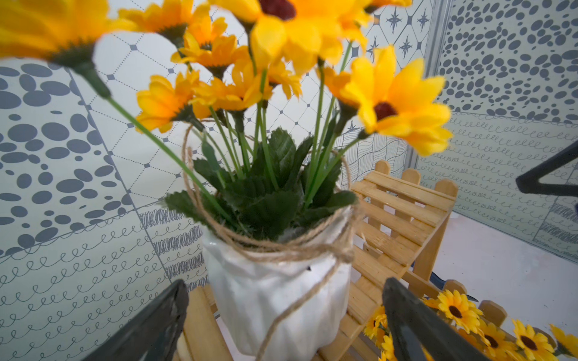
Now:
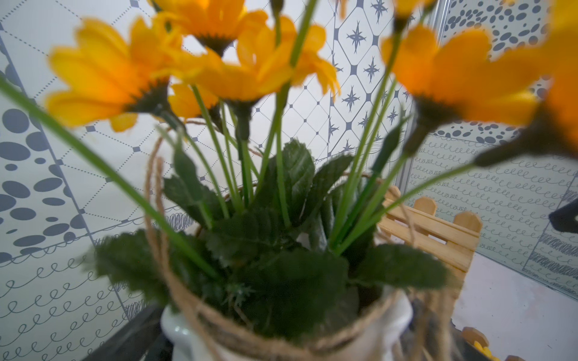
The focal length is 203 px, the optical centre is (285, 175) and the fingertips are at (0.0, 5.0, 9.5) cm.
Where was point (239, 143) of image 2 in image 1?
[238, 133]
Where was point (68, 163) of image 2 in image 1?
[117, 154]
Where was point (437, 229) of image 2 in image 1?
[419, 195]
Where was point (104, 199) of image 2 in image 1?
[143, 181]
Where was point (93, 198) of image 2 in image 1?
[136, 180]
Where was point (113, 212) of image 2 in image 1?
[151, 192]
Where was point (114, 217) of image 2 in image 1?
[152, 196]
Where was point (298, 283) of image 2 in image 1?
[277, 216]
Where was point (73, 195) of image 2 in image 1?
[122, 179]
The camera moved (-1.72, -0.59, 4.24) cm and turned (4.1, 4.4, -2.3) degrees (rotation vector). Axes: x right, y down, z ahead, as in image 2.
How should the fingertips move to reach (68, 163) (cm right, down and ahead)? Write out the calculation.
Match in image 1: (117, 154)
Lens distortion: small
Corrected for the turn = (117, 154) rotated by (-4.1, -4.4, 2.3) degrees = (91, 160)
Parallax in x = 91 - 68 = 23 px
Pixels from centre = 91 - 285 = -194 px
Depth = (focal length × move right - pixels from centre × move ahead) / parallax = (203 × (-1.72) - (-194) × 4.24) / 23 = (-349.16 - (-822.56)) / 23 = 473.4 / 23 = 20.6 cm
Right of the camera = (x - centre x) × depth / focal length = (68 - 285) × 20.6 / 203 = -22.0 cm
Down from the camera = (y - centre y) × depth / focal length = (163 - 175) × 20.6 / 203 = -1.2 cm
From the fingertips = (right, down, depth) - fingertips = (-22.0, -1.2, 20.6) - (0.0, 5.0, 9.5) = (-22.0, -6.2, 11.1) cm
Between the fingers? no
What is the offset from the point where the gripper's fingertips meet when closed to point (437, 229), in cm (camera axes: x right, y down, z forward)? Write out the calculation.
Match in image 1: (419, 195)
Lens distortion: small
Corrected for the turn = (419, 195) rotated by (-4.1, -4.4, 2.3) degrees = (398, 213)
Parallax in x = 398 - 437 = -39 px
Pixels from centre = 398 - 285 = 113 px
Depth = (focal length × move right - pixels from centre × move ahead) / parallax = (203 × (-1.72) - 113 × 4.24) / (-39) = (-349.16 - 479.12) / (-39) = -828.28 / (-39) = 21.2 cm
Right of the camera ≈ 16.0 cm
Down from the camera ≈ 5.2 cm
From the fingertips = (right, down, depth) - fingertips = (16.0, 5.2, 21.2) - (0.0, 5.0, 9.5) = (16.0, 0.2, 11.7) cm
Between the fingers? no
